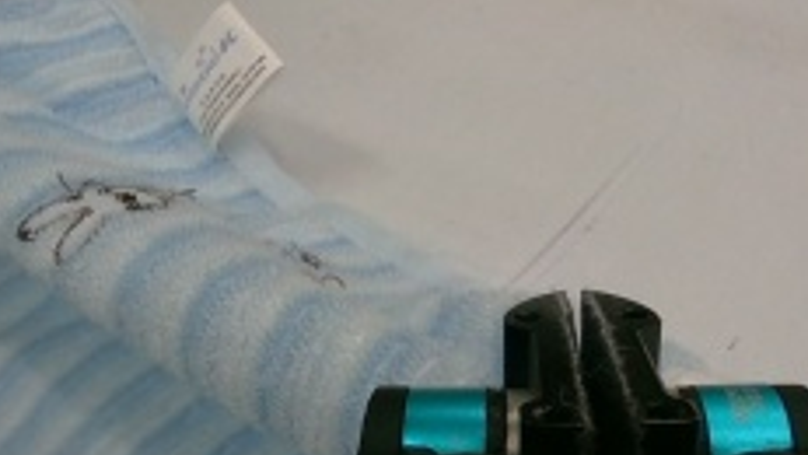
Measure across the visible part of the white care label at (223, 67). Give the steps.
Actual size ≈ 3.2 cm
Edge pixels: (186, 111), (254, 31)
Apparent size = √((254 − 186)² + (111 − 31)²) = 105 px
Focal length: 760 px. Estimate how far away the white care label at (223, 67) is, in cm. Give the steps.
Depth = focal length × actual size / apparent size = 760 × 3.2 / 105 = 23.2 cm
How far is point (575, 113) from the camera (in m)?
0.26
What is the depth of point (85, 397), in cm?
20.5
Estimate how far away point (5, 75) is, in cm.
21.8
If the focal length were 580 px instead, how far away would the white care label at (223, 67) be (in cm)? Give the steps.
Depth = focal length × actual size / apparent size = 580 × 3.2 / 105 = 17.7 cm
